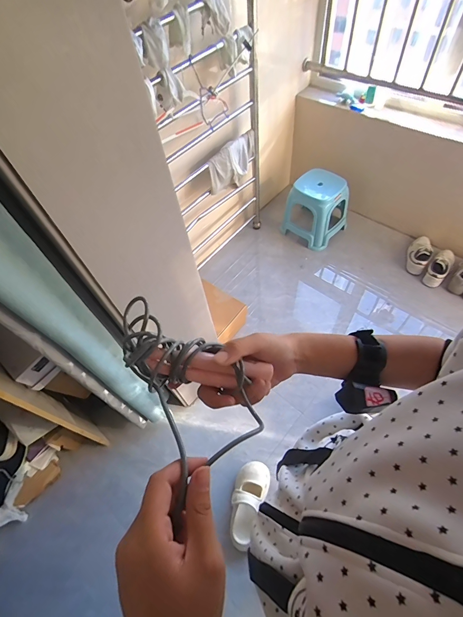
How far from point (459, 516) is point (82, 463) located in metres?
1.45

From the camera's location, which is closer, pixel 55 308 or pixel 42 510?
pixel 55 308

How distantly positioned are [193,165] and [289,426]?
1199 millimetres

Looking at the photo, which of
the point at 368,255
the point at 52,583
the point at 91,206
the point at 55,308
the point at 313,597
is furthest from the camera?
the point at 368,255

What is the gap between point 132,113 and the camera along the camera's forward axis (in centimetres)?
51.2

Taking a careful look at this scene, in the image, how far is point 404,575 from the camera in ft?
0.61

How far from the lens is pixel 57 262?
598 mm

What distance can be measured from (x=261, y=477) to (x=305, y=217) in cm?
127.3

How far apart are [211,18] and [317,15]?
30.37 inches

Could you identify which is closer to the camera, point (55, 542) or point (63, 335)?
point (63, 335)

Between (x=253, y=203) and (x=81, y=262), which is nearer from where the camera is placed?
(x=81, y=262)

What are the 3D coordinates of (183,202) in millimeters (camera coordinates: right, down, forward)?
(-223, -489, 1460)

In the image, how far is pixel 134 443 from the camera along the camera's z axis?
4.378 feet

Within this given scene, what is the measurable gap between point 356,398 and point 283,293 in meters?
1.35

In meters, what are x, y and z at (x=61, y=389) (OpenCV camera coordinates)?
(-0.637, 0.304, 1.187)

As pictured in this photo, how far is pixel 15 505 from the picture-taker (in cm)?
118.7

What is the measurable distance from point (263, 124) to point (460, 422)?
1719 millimetres

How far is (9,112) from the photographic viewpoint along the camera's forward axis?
407 millimetres

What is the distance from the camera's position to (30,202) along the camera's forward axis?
0.49m

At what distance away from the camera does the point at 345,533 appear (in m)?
0.22

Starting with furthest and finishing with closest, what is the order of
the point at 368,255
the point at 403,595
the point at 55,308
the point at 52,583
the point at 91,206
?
1. the point at 368,255
2. the point at 52,583
3. the point at 55,308
4. the point at 91,206
5. the point at 403,595

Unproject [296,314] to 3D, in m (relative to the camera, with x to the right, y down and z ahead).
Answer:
(0.324, 0.030, 1.587)

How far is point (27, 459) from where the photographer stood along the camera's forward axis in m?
1.20
